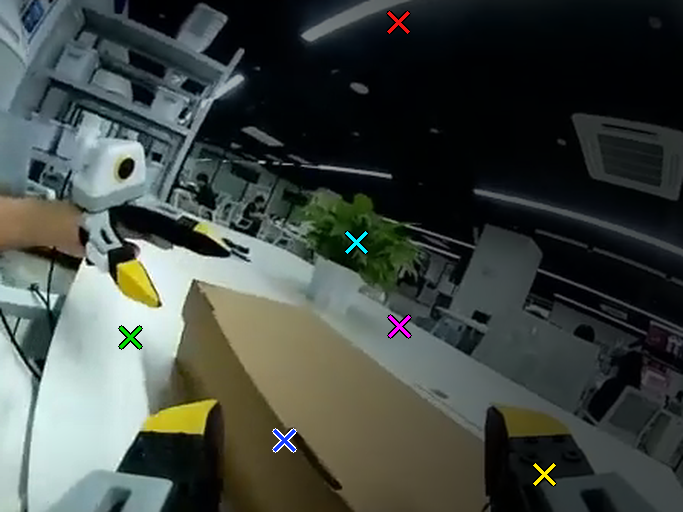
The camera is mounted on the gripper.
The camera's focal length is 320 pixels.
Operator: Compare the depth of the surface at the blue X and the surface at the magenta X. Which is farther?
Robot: The surface at the magenta X
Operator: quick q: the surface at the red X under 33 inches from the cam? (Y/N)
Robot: N
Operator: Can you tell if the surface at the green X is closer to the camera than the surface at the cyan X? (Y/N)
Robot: Y
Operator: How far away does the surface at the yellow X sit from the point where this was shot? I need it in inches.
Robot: 2.1 inches
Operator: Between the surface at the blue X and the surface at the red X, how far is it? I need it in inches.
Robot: 109.3 inches
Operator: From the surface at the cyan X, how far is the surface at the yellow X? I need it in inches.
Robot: 32.1 inches
